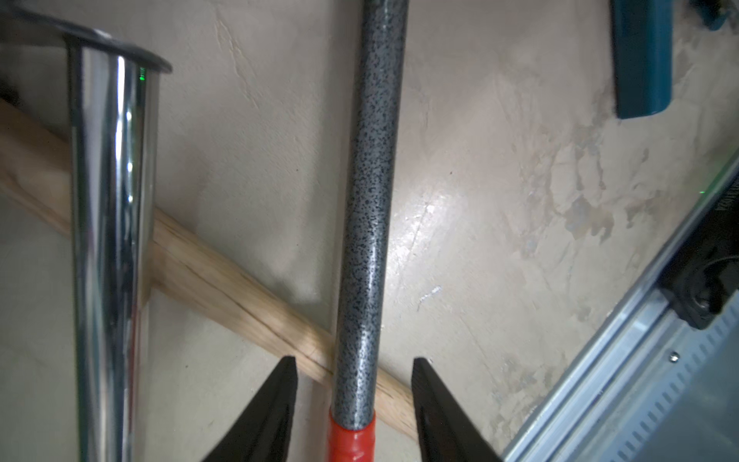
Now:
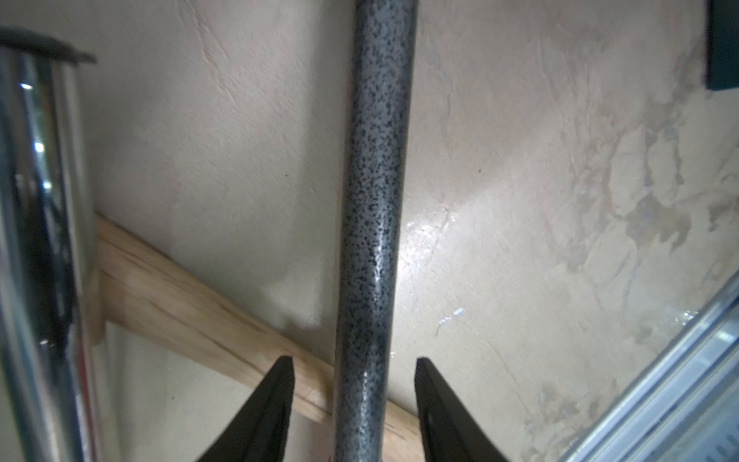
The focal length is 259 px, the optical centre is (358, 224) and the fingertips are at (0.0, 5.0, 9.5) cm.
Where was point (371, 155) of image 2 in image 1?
[371, 151]
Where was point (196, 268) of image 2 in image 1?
[217, 245]
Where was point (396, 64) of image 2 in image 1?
[390, 86]
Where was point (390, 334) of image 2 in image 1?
[381, 311]
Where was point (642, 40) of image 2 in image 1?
[568, 79]
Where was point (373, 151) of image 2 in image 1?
[372, 148]
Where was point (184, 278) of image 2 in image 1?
[211, 251]
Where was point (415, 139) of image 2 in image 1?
[401, 145]
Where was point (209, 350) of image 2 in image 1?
[231, 310]
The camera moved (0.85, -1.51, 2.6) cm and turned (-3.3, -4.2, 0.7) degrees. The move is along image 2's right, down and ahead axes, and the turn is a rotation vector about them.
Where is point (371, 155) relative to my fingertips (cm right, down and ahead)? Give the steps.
Match in image 1: (371, 151)
Lens distortion: small, but non-square pixels can throw off triangulation
Depth by eye: about 9.3 cm
Right of the camera: about 0.5 cm
Down from the camera: about -2.3 cm
Offset = (right, down, depth) - fingertips = (0.5, -2.3, 9.3) - (0.0, 5.0, 9.5) = (0.5, -7.3, -0.2) cm
Between the fingers? no
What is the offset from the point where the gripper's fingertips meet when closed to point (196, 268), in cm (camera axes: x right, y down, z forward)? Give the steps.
Match in image 1: (217, 245)
Lens distortion: small
Without the rotation = (217, 245) rotated by (3.3, 4.2, -0.7) degrees = (241, 231)
Disparity in x = 241 - 196 = 45 px
Pixels from centre = 241 - 358 = -117 px
Depth = (focal length * move right - pixels from centre * move ahead) / disparity = (259 * 0.85 - (-117) * 2.6) / 45 = (220.15 - (-304.2)) / 45 = 524.35 / 45 = 11.7 cm
Right of the camera = (x - centre x) * depth / focal length = (196 - 358) * 11.7 / 259 = -7.3 cm
Down from the camera = (y - centre y) * depth / focal length = (268 - 224) * 11.7 / 259 = 2.0 cm
Offset = (right, down, depth) - fingertips = (-7.3, 2.0, 11.7) - (0.0, 5.0, 9.5) = (-7.3, -3.0, 2.2) cm
Between the fingers? no
